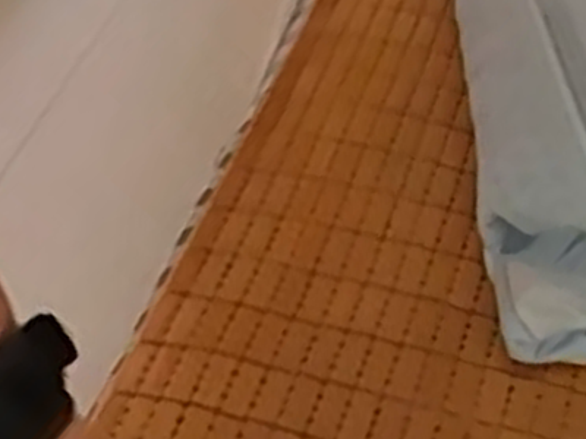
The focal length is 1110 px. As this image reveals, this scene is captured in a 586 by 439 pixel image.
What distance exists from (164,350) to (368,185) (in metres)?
0.155

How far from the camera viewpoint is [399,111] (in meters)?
0.706

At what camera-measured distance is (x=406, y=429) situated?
22.78 inches

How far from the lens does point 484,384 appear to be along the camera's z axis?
0.590 meters

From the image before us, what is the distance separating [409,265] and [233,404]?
12.7 centimetres

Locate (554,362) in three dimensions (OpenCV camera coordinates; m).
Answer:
(0.139, 0.076, 0.584)

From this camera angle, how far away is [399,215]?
66.4 centimetres

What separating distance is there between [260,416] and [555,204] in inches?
7.91

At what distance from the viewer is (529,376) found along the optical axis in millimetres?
591

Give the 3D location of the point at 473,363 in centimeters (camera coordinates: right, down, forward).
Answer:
(9.7, 7.8, 59.7)

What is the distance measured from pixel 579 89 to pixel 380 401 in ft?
0.660

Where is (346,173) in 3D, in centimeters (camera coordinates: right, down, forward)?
(3.4, -2.9, 68.9)

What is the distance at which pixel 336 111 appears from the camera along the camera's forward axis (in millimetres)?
715

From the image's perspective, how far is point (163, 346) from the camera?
2.064 ft

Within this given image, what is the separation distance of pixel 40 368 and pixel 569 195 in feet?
0.754

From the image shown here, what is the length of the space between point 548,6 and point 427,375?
0.673 feet

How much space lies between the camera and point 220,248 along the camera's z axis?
670mm

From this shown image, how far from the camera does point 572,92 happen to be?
492 millimetres
